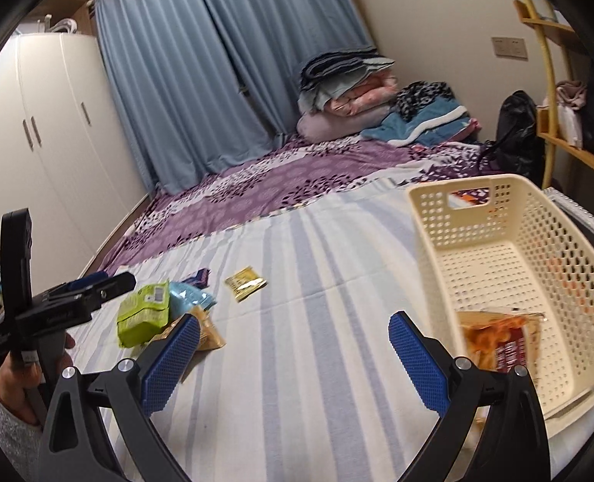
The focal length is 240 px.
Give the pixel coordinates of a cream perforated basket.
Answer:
[468, 232]

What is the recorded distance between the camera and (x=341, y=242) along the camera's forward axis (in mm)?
403

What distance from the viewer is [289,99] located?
141.9 cm

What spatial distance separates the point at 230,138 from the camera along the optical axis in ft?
4.669

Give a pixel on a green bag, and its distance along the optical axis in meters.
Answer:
(144, 313), 0.283 meters

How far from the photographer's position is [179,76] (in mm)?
1127

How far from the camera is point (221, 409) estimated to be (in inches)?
8.10

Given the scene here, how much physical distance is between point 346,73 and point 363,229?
1.070 metres

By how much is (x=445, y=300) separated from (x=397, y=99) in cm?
128.7

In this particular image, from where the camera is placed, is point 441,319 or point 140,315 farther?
point 140,315

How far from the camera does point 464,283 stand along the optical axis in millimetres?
238

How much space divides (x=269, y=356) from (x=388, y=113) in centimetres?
134.3

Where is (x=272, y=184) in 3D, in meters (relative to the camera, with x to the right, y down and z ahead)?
(-0.105, -0.246, 1.007)

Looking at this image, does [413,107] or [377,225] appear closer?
[377,225]

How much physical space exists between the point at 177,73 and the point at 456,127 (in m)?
1.649

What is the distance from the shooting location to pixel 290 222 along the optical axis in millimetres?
569

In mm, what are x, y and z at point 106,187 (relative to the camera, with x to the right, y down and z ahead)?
(-1120, -327, 1032)

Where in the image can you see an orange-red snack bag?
(499, 339)

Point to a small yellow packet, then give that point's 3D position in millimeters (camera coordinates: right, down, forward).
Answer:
[245, 282], at (-84, 68, 378)

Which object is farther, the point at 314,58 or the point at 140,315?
the point at 314,58

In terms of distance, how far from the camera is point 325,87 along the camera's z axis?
1.072m
